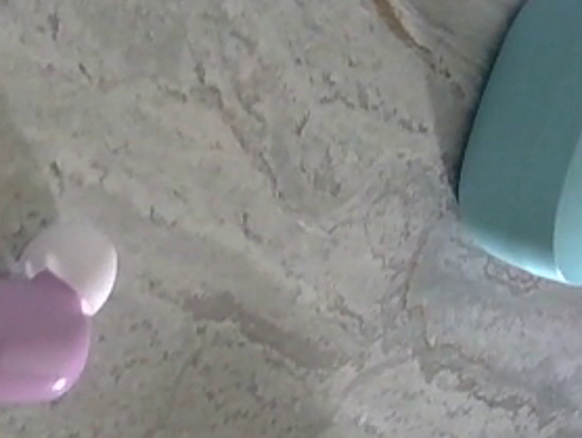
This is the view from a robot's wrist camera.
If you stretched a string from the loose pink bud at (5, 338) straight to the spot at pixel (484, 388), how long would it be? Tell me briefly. ~142 millimeters
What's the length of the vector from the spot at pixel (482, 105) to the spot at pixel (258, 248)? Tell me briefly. Approximately 57 millimeters.
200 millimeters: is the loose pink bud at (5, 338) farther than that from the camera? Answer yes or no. No.
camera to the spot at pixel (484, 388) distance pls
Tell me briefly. Depth: 208 millimeters.
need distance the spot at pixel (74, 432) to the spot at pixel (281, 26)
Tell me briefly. Around 68 millimeters.
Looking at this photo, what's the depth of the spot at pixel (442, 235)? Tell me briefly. Its depth is about 174 millimeters.
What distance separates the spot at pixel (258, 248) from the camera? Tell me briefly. About 136 millimeters from the camera.
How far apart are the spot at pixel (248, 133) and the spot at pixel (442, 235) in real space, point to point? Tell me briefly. Estimated: 62 millimeters.
